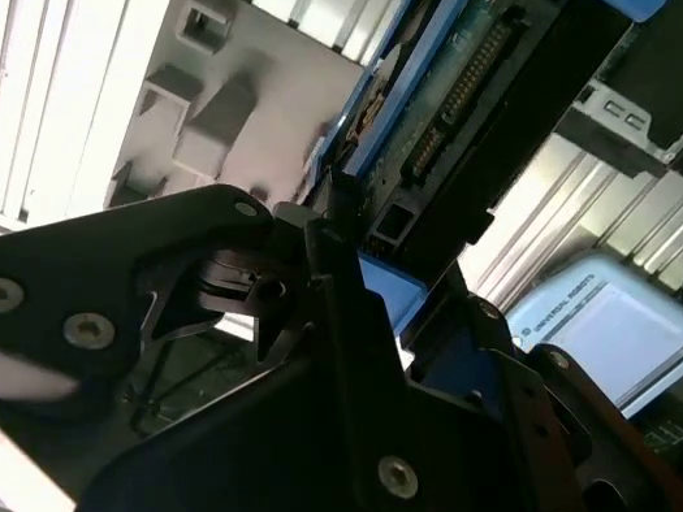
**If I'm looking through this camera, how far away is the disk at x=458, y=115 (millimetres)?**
Maybe 119 mm.

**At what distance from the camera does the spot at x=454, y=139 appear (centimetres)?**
About 12.0 cm.

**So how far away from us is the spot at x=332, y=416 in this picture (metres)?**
The camera is 0.075 m from the spot at x=332, y=416.

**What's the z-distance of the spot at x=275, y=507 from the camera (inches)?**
Looks like 2.5 in.

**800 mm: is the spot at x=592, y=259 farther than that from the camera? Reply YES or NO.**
NO

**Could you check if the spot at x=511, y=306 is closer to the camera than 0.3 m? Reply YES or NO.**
NO

